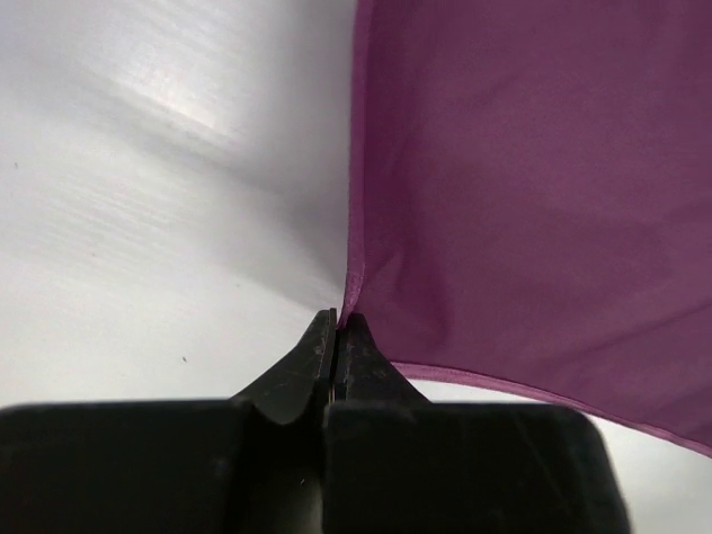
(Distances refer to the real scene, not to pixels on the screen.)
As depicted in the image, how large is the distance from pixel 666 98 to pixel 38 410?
20.5cm

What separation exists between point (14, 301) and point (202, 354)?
0.084 m

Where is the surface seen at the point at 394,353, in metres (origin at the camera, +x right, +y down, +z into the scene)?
(0.019, 0.043, 0.218)

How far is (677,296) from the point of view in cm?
21.8

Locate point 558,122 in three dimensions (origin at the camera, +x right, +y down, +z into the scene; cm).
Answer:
(7.6, -5.4, 16.4)

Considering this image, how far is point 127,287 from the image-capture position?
0.196 metres

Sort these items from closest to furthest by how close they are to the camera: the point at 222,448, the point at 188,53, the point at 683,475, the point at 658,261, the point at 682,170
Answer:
the point at 222,448 → the point at 188,53 → the point at 682,170 → the point at 658,261 → the point at 683,475

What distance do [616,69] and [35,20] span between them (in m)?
0.195

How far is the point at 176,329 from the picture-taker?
0.693 ft

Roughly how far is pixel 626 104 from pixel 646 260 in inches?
3.10

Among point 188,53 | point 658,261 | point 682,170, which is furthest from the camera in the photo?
point 658,261

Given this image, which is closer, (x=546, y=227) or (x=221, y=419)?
(x=221, y=419)

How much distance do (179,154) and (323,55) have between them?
65 mm

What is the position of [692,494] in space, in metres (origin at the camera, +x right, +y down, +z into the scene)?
(0.278, 0.188, 0.357)

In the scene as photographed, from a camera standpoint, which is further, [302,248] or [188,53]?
[302,248]

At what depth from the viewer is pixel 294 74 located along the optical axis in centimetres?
15.6

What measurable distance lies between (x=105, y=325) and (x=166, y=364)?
1.38 inches

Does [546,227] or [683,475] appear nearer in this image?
[546,227]

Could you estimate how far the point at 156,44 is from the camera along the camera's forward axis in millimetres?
147

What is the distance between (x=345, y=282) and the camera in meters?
0.206

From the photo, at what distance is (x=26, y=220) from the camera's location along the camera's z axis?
0.175m

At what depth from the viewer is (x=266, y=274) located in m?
0.200

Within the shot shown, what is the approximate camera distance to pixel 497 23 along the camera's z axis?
0.145m
